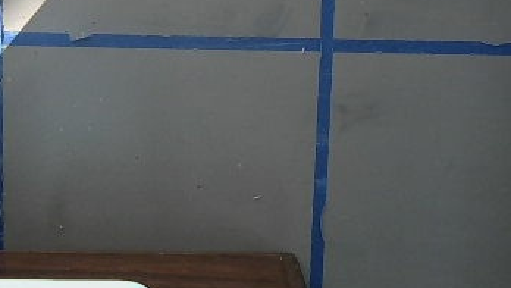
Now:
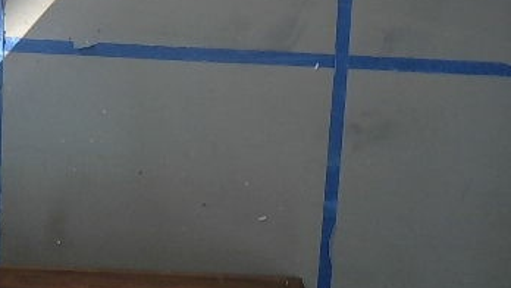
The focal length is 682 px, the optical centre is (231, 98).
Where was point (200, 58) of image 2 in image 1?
[191, 45]
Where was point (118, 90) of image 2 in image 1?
[113, 78]
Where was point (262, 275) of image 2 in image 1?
[257, 253]
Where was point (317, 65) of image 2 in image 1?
[304, 49]
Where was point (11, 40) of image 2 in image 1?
[9, 34]
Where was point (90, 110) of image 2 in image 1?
[87, 99]
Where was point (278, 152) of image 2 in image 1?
[268, 133]
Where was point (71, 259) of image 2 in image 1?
[73, 243]
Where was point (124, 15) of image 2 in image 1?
[117, 6]
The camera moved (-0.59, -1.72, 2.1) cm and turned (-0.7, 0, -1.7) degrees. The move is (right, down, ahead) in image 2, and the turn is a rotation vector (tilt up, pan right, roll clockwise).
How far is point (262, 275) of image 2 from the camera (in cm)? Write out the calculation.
In image 1: (257, 253)
Lens distortion: small
With the camera's turn undone = (257, 253) rotated by (0.7, 0, 1.7) degrees = (252, 245)
Shift in y = 245 - 275 = -30 px
Pixels from centre = 245 - 98 = 147 px
Depth = (focal length × move down - pixels from centre × move ahead) / shift = (682 × (-1.72) - 147 × 2.1) / (-30) = (-1173.04 - 308.7) / (-30) = -1481.74 / (-30) = 49.4 cm
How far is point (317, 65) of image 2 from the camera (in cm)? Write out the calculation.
In image 1: (304, 49)
Lens distortion: small
With the camera's turn undone = (304, 49) rotated by (0.7, 0, 1.7) degrees = (306, 43)
Shift in y = 43 - 65 = -22 px
Pixels from centre = 43 - 98 = -55 px
Depth = (focal length × move down - pixels from centre × move ahead) / shift = (682 × (-1.72) - (-55) × 2.1) / (-22) = (-1173.04 - (-115.5)) / (-22) = -1057.54 / (-22) = 48.1 cm
